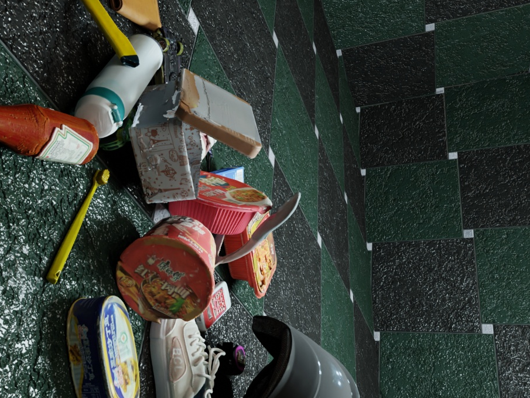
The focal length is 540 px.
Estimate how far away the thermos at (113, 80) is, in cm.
77.0
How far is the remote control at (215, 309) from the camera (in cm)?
99.2
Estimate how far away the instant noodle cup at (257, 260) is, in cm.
112.9
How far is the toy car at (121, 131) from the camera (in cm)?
77.3
